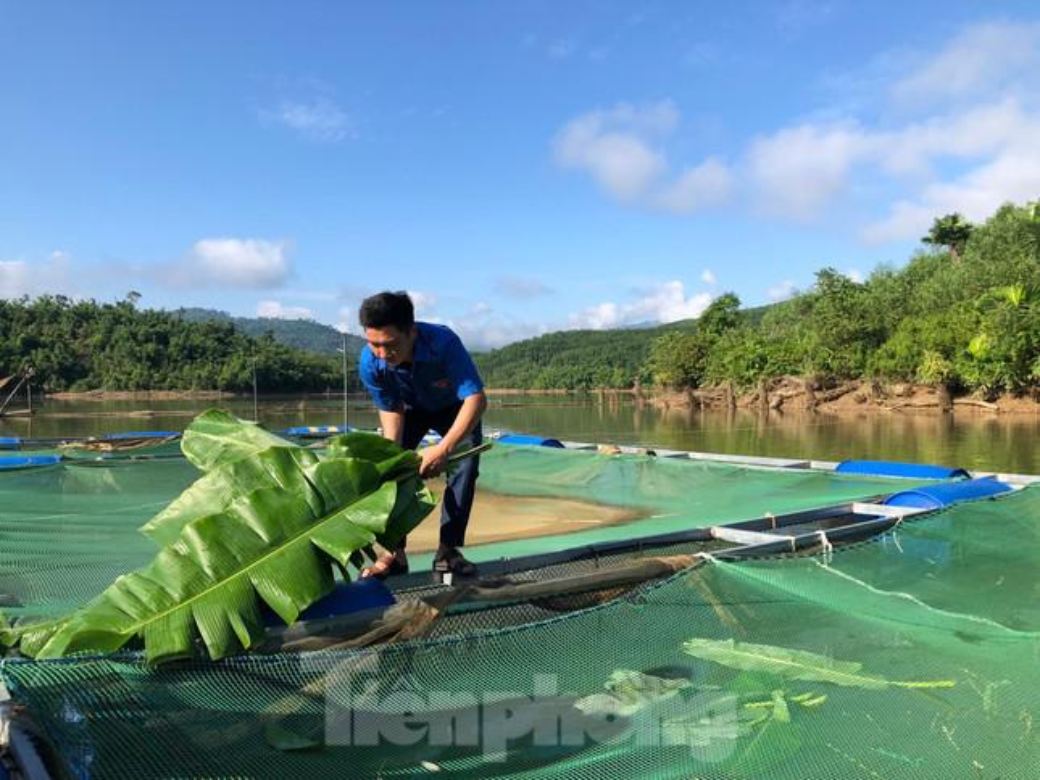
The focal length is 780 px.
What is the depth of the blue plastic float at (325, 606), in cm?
212.1
